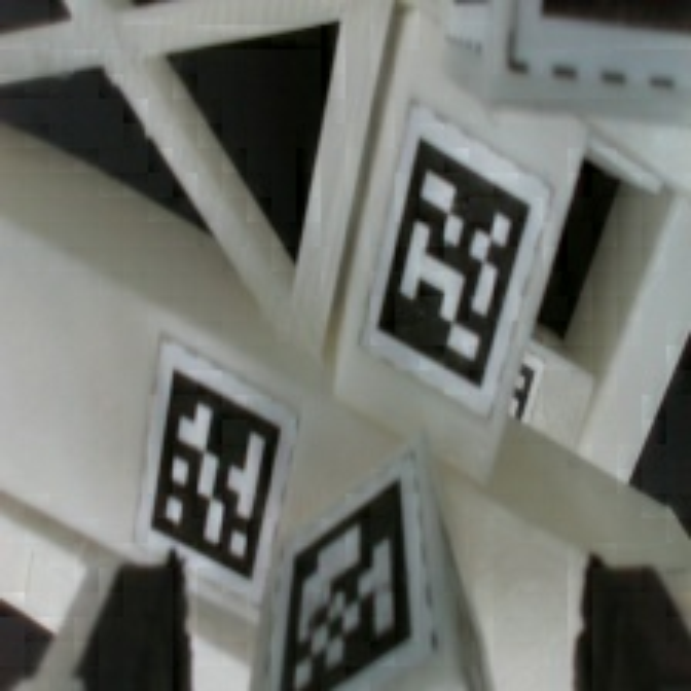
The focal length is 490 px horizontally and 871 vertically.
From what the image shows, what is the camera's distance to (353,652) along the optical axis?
66 millimetres

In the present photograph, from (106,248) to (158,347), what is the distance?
0.015m

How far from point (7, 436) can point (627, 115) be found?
10.2 cm

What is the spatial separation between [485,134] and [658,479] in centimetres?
16.7

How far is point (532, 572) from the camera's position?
3.76 inches

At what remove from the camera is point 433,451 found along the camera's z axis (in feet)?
0.302

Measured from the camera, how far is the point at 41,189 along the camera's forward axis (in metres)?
0.091

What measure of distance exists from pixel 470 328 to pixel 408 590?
1.26 inches

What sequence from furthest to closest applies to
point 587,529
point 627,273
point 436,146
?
point 627,273
point 587,529
point 436,146

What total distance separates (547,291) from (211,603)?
144 mm

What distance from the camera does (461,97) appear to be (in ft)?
0.260

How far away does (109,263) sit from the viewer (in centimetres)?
8.7

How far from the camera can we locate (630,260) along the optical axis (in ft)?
0.533

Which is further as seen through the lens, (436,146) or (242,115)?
(242,115)

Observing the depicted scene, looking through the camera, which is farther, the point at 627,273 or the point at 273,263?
the point at 627,273

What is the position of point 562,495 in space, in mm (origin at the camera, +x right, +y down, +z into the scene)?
(47, 19, 107)

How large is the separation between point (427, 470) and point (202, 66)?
132 millimetres

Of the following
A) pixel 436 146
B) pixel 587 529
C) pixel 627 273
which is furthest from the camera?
pixel 627 273

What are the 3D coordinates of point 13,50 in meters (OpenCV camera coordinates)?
(-0.058, -0.028, 0.084)

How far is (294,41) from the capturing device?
171 mm

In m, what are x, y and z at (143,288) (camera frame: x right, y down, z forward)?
(-0.037, -0.005, 0.087)

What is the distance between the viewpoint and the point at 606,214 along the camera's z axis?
180mm

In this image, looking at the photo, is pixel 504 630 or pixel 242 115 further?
pixel 242 115
